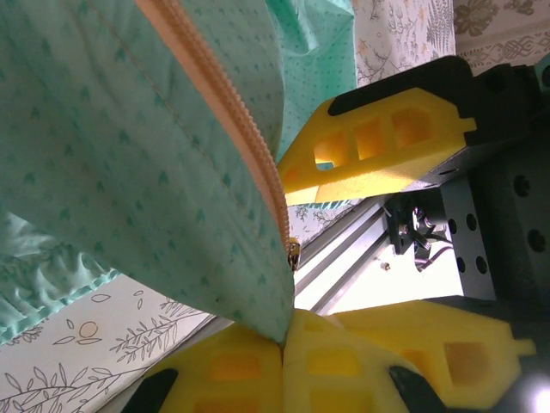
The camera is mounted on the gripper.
range to the surface at (105, 355): 15.3 cm.
the peach zipper at (225, 113) depth: 6.7 cm.
